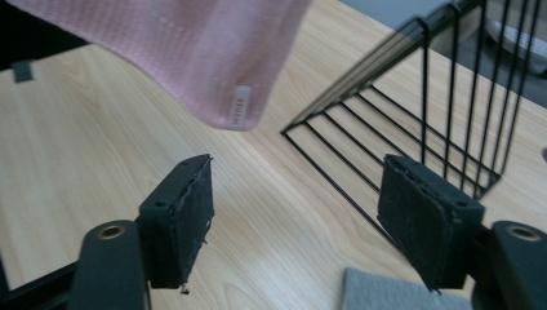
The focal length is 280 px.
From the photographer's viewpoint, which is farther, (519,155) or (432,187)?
(519,155)

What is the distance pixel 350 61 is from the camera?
427 mm

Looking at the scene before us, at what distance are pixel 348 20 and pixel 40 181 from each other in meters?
0.51

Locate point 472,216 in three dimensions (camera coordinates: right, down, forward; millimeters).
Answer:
(46, 14, 64)

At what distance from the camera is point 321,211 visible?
273 millimetres

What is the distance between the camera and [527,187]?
30.2 centimetres

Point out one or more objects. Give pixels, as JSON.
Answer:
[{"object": "small white label", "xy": [239, 107]}]

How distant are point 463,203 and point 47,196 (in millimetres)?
334

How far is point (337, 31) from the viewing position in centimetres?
47.7

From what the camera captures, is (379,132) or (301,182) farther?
(379,132)

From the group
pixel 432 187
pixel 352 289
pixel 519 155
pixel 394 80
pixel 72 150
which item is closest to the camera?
pixel 432 187

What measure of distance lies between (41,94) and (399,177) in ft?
1.43

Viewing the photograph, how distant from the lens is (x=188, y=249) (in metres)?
0.08

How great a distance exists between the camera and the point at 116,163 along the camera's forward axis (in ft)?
0.97

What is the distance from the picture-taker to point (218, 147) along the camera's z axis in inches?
12.34

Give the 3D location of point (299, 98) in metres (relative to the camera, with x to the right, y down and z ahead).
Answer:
(0.035, -0.073, 0.369)

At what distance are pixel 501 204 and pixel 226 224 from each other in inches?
11.07

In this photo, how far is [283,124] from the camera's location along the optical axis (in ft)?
1.11
